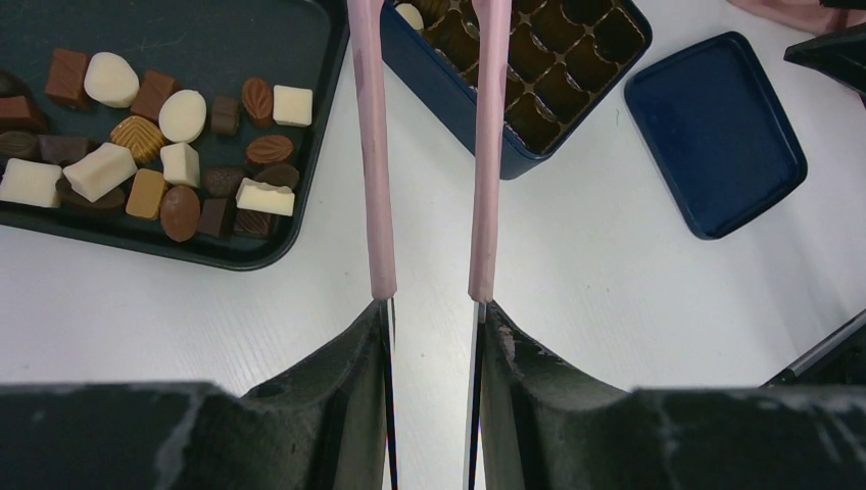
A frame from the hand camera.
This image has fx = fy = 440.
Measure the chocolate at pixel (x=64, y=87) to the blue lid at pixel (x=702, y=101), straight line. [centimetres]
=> Looks like 55.6 cm.
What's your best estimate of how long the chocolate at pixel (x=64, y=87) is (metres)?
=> I make the chocolate at pixel (x=64, y=87) about 0.036 m.
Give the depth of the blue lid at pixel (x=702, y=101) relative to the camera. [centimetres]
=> Estimated at 46.6 cm.
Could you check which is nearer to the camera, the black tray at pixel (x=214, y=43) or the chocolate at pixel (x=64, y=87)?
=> The chocolate is closer.
